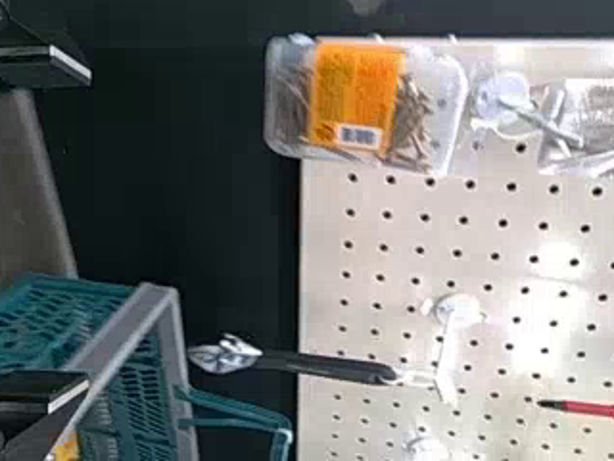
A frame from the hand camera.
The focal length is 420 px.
Q1. Depth reading at the point at (428, 145)?
A1. The distance from the camera to the point at (428, 145) is 21.8 cm.

Q2. From the point at (461, 185), how far is the point at (181, 22)?
A2. As the crow flies, the point at (461, 185) to the point at (181, 22) is 25.7 cm.

Q3. Camera distance of the point at (461, 185)?
A3. The distance from the camera to the point at (461, 185) is 31.8 cm.

